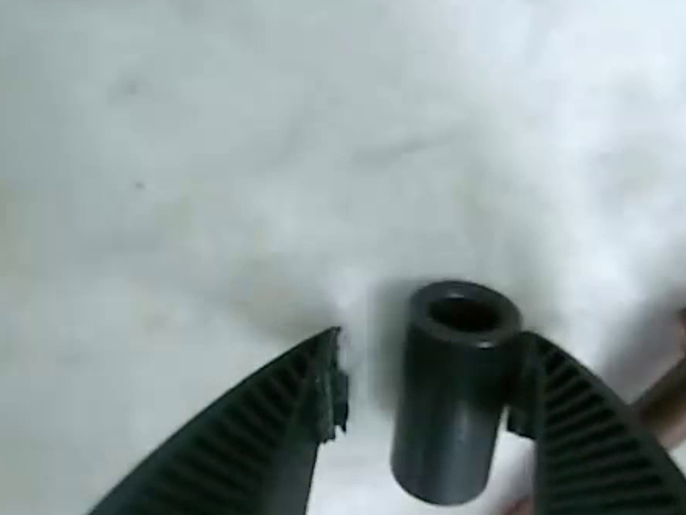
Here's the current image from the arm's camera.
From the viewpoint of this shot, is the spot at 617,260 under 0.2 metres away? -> yes
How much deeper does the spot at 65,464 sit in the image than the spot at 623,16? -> around 0.063 metres
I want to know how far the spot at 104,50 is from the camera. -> around 0.121 metres
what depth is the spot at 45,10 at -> around 0.119 metres
